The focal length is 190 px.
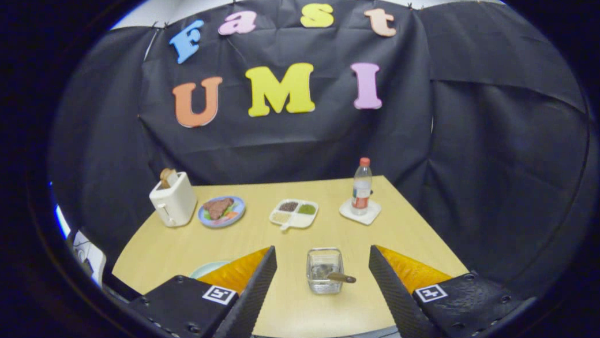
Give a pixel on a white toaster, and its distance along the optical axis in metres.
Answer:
[173, 199], 0.532 metres

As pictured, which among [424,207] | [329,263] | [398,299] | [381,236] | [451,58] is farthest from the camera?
[424,207]

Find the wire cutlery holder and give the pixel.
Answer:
(324, 270)

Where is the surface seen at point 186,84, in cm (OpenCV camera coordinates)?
(-67.4, -53.9, 79.7)

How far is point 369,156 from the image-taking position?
102.0 centimetres

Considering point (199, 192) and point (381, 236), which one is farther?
point (199, 192)

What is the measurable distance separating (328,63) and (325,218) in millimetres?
840

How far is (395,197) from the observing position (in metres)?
0.688

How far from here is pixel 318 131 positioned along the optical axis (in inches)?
37.48

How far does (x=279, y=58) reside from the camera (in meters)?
0.791

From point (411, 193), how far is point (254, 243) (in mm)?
998

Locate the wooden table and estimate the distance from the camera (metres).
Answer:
(276, 235), 0.551 metres

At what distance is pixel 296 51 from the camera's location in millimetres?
776

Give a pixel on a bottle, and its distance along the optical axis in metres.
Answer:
(362,186), 0.561 metres

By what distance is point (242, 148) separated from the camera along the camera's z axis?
3.171 ft

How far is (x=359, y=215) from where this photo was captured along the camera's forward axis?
0.595m

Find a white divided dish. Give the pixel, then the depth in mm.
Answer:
(293, 212), 641 mm

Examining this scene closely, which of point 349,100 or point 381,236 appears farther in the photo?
point 349,100

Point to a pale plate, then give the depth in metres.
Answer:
(206, 268), 0.372 metres

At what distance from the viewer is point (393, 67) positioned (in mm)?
772

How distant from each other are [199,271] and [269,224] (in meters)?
0.312

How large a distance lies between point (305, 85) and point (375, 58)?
425 millimetres

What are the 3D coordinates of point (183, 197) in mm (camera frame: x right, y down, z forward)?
(-456, 120, 609)
